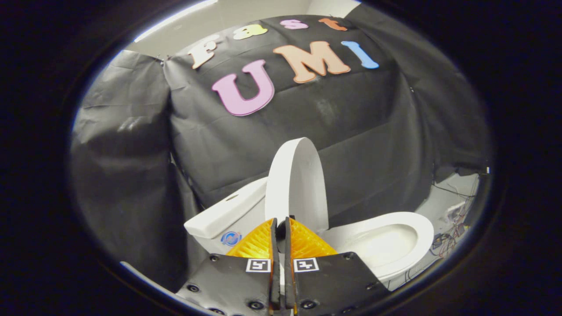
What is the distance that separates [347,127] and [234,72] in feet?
2.24

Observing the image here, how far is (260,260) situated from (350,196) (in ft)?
2.49

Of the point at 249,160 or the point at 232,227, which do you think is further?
the point at 249,160

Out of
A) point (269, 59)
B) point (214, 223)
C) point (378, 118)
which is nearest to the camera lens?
point (214, 223)

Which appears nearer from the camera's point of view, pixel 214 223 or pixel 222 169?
pixel 214 223

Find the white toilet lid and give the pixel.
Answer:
[298,184]

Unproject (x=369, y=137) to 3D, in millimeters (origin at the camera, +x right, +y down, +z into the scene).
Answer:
(452, -162, 660)

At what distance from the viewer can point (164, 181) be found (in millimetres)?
439

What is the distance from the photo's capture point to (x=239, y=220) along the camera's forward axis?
29.0cm

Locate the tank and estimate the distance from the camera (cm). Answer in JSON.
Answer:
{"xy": [223, 215], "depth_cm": 26.3}

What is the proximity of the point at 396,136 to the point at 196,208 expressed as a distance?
1139 millimetres

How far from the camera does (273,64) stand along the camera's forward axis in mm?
568

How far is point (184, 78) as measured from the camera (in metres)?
0.57

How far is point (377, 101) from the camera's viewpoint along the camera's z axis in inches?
24.26

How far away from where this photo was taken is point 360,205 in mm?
720

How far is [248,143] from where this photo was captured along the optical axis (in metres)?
0.67

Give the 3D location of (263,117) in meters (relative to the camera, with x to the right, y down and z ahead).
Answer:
(-0.097, -0.251, 0.644)

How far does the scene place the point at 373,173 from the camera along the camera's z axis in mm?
689

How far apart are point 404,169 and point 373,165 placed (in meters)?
0.28
